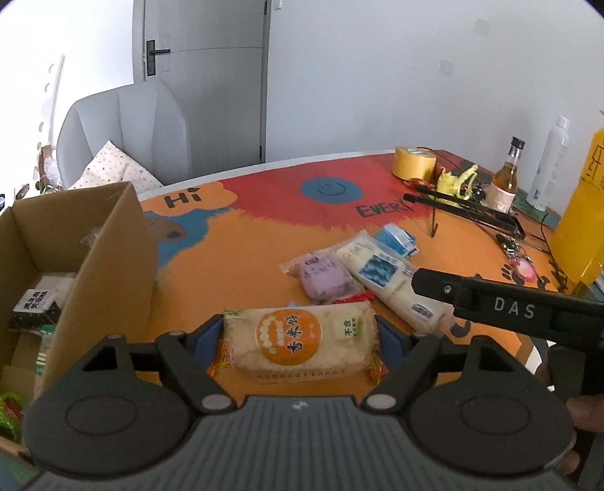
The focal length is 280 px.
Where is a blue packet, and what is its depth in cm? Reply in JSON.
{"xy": [396, 240], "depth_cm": 27.1}
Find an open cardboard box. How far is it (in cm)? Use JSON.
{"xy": [94, 264], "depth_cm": 12.0}
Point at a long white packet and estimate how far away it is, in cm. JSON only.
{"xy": [393, 280], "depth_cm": 23.0}
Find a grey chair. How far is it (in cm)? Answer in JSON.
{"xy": [125, 136], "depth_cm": 75.3}
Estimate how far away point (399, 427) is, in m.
0.049
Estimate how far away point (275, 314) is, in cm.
12.9
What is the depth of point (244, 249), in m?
0.290
